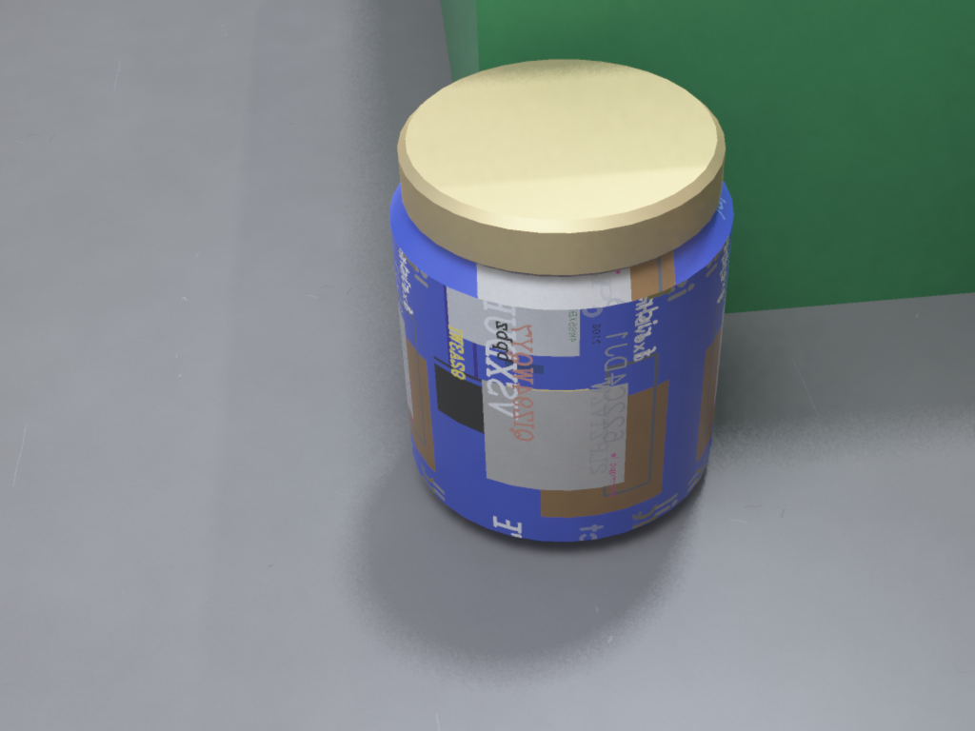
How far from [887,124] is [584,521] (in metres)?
0.146

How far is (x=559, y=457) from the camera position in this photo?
325 mm

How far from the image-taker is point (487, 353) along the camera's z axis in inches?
12.19

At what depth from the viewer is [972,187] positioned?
0.401m

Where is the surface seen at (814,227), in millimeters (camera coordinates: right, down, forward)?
(97, -41, 404)

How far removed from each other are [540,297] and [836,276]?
154 mm

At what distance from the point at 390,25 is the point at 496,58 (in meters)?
0.236

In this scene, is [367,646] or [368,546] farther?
[368,546]

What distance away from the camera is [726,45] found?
363 mm

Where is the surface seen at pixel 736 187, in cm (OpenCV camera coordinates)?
(7.2, -5.1, 39.3)

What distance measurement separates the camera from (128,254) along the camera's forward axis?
1.503ft

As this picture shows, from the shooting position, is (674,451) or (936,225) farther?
(936,225)

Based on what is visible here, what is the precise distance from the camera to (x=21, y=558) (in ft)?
1.162

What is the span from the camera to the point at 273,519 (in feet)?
1.187

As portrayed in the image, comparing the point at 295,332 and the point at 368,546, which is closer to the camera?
the point at 368,546

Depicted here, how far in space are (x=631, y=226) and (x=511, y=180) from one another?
0.097 ft

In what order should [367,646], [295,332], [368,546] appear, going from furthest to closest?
[295,332] > [368,546] > [367,646]

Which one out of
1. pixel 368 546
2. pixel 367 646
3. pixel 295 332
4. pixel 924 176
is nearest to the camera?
pixel 367 646

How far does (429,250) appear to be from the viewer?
30.9cm

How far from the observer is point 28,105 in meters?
0.540

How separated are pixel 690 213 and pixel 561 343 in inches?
1.58

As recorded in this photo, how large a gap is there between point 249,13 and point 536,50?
273 millimetres

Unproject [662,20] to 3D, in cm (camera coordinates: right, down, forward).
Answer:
(4.6, -9.0, 35.7)
